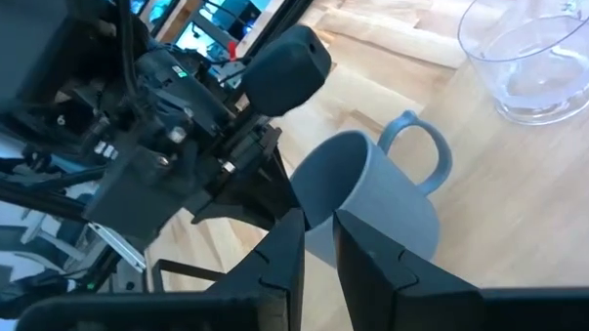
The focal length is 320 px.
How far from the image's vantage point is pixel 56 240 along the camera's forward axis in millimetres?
2098

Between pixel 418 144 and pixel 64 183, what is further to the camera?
pixel 64 183

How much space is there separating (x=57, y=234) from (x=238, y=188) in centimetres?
253.8

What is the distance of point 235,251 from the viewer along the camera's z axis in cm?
48.2

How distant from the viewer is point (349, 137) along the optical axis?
223mm

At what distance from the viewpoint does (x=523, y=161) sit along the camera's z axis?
9.20 inches

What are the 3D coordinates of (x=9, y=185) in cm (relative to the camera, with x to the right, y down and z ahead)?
(-51.1, 3.5, 56.6)

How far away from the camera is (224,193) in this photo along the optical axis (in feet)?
0.68

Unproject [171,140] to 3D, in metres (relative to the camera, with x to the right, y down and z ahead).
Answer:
(-0.059, -0.012, 0.152)

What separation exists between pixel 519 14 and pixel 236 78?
0.50 m

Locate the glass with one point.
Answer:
[533, 61]

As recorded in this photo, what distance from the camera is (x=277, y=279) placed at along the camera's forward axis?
2.41 inches

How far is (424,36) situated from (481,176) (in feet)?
0.78

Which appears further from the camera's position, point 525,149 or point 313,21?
point 313,21

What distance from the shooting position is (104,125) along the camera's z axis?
0.18 m

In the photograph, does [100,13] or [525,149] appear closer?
[100,13]

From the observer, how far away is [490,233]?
229 mm

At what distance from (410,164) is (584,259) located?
137mm
